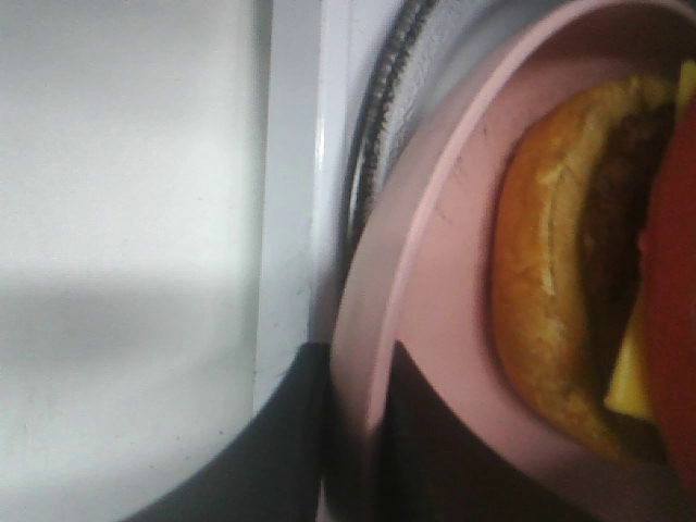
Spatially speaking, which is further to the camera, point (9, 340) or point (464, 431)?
point (9, 340)

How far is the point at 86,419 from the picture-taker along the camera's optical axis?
147 mm

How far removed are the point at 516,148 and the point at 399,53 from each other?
4.0 centimetres

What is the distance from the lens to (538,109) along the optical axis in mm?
144

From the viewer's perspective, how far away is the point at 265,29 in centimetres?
16.9

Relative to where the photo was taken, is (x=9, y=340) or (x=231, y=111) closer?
(x=9, y=340)

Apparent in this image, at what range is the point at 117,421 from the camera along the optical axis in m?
0.151

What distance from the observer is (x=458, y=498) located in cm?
6.3

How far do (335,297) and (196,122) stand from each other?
0.070 m

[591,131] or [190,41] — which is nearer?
[591,131]

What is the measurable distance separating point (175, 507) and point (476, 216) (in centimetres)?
10.2

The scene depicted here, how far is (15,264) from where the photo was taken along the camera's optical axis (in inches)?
5.34

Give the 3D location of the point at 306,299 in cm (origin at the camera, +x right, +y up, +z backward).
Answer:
(-1.0, -1.4, -12.8)

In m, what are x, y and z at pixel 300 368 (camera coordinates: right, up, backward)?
(-0.009, -0.024, -0.101)

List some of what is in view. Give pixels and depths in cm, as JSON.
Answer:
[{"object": "round pink plate", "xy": [435, 284], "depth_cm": 13.4}, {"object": "burger", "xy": [556, 284], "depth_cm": 12.8}]

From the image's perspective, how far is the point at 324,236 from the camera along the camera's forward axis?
128mm

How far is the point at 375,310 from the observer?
0.306ft

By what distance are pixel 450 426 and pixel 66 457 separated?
4.45 inches
